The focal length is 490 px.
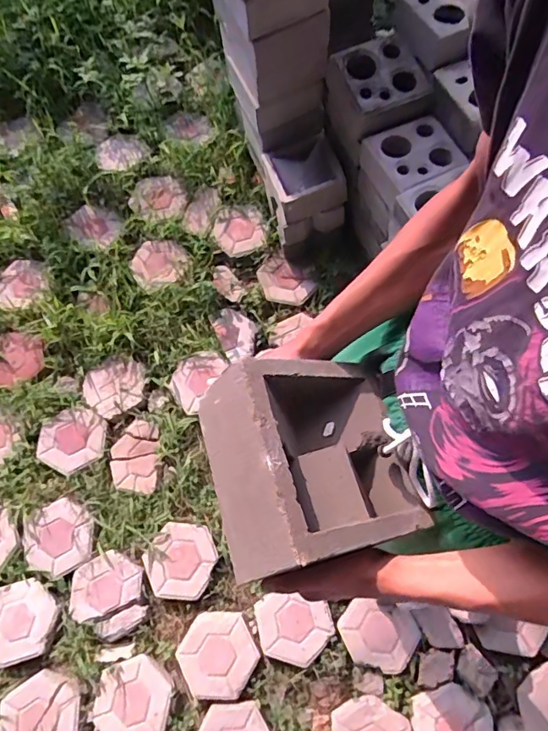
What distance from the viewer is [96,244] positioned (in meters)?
1.64

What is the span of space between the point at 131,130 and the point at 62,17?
45.9 centimetres

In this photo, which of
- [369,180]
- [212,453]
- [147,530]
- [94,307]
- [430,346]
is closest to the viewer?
[430,346]

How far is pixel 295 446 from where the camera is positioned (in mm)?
549

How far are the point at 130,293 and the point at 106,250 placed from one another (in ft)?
0.57

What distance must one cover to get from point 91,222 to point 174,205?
29.9cm

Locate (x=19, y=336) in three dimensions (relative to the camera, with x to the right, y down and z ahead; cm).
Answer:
(-82.2, -9.4, 157.2)

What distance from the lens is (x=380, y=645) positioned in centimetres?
132.3

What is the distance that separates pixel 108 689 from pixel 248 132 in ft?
5.63

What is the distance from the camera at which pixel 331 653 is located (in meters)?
1.31

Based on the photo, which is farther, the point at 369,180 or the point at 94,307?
the point at 94,307

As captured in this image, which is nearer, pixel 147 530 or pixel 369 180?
pixel 369 180

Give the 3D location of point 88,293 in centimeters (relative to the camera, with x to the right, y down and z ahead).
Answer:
(-62.1, -24.2, 162.6)

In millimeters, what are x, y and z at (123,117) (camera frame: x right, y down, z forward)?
(-568, -934, 1828)

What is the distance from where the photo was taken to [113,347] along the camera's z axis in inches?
61.32

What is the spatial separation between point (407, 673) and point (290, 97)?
5.228 ft

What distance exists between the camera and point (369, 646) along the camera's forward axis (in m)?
1.32

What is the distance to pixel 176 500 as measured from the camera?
144.1 centimetres

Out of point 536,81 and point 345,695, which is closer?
point 536,81

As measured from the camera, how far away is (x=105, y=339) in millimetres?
1546

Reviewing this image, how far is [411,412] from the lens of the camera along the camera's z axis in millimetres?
425

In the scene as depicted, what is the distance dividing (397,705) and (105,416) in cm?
114.2

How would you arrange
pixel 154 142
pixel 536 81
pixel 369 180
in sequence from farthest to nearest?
pixel 154 142, pixel 369 180, pixel 536 81
